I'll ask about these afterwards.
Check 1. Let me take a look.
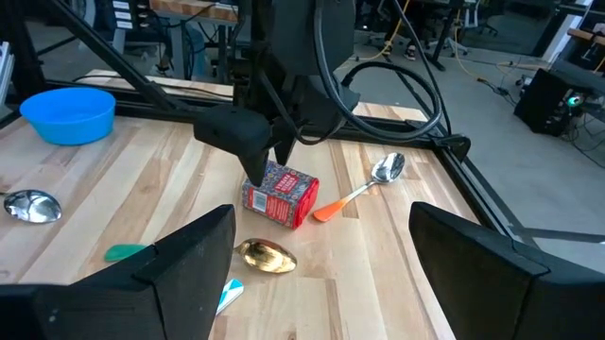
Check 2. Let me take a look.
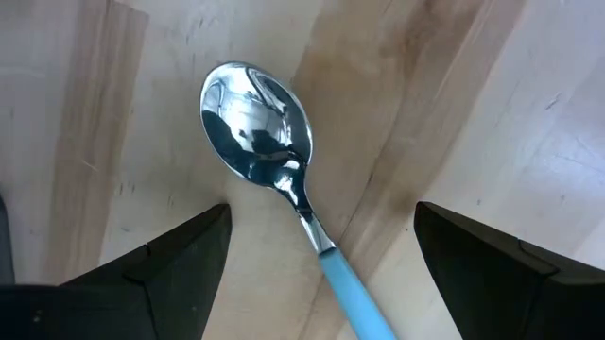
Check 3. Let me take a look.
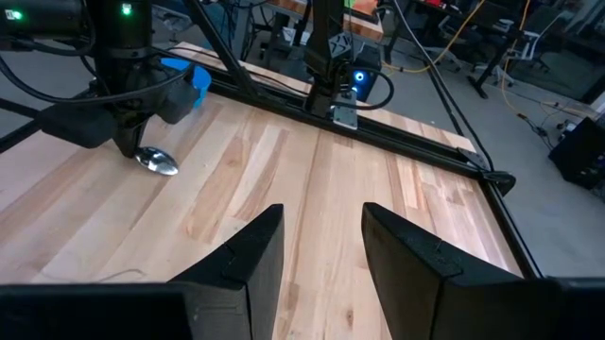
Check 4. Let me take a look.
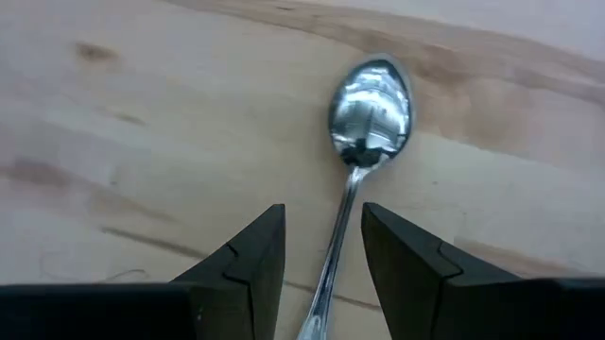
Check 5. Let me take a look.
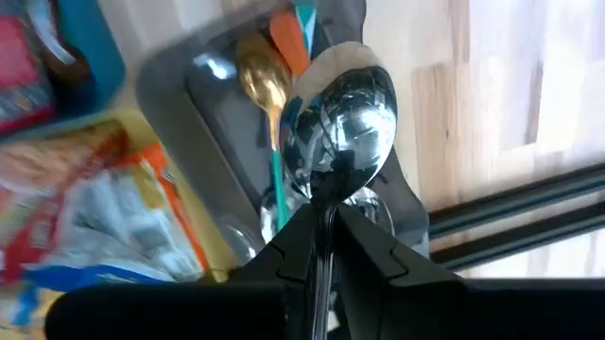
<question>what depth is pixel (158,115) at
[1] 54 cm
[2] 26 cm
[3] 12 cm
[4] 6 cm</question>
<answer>[2] 26 cm</answer>
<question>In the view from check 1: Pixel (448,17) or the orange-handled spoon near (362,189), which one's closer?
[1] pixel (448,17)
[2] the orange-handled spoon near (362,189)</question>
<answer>[2] the orange-handled spoon near (362,189)</answer>
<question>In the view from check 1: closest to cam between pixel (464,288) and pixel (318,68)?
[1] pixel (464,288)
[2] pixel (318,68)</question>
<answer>[1] pixel (464,288)</answer>
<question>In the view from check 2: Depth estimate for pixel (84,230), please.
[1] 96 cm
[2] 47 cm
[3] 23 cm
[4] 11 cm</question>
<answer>[4] 11 cm</answer>
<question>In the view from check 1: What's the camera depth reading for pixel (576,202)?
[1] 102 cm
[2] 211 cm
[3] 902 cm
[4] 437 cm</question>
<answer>[2] 211 cm</answer>
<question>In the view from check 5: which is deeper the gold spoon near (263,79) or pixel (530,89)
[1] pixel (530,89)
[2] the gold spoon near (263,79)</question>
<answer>[1] pixel (530,89)</answer>
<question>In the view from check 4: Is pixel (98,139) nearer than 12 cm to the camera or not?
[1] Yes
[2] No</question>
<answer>[2] No</answer>
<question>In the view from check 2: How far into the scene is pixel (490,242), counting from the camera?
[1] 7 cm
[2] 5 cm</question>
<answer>[1] 7 cm</answer>
